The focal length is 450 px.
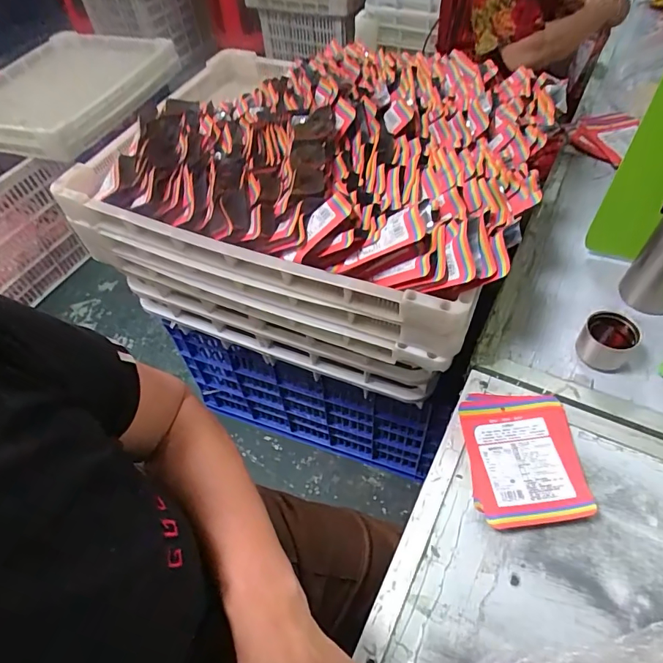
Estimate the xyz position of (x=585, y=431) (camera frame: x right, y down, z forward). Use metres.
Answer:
(0.300, 0.118, 0.533)

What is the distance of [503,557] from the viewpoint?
46.0 centimetres

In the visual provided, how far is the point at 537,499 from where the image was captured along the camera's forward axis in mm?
475

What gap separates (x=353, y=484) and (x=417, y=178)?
802 millimetres

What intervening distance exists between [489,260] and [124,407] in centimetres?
39.3

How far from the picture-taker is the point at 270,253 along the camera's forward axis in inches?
23.50

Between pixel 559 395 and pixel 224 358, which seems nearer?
pixel 559 395

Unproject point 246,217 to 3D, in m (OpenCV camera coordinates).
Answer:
(-0.115, -0.153, 0.606)

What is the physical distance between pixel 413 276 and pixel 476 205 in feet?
0.431

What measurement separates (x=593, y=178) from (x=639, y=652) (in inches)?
27.78

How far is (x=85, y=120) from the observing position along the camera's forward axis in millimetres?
1480

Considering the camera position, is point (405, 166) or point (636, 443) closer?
point (636, 443)

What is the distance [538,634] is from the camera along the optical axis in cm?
41.6

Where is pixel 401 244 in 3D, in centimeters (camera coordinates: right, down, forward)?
(8.2, -10.3, 53.0)

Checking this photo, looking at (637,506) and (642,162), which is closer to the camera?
(637,506)

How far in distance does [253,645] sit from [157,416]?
18.5 cm

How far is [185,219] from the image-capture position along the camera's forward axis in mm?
616

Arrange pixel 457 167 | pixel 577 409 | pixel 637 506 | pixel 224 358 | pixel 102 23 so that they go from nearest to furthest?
pixel 637 506
pixel 577 409
pixel 457 167
pixel 224 358
pixel 102 23

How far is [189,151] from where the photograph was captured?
66.3 centimetres

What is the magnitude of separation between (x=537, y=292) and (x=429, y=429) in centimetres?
37.8

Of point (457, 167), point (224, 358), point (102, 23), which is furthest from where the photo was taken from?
point (102, 23)

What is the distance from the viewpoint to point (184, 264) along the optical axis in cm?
67.5

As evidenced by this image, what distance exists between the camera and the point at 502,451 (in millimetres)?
510
